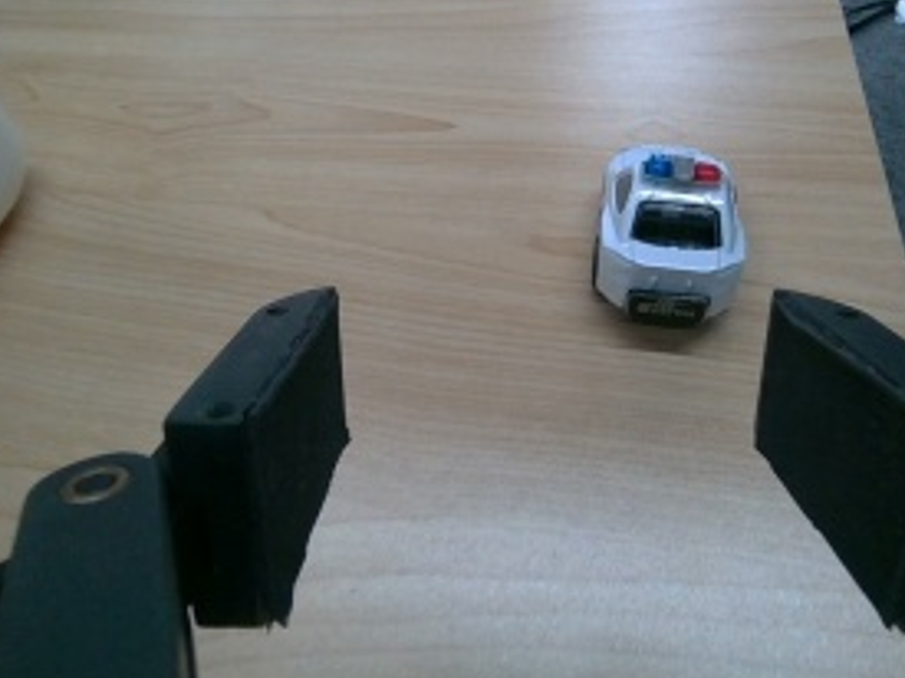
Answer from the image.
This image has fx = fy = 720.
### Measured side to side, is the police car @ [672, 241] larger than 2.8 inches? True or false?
False

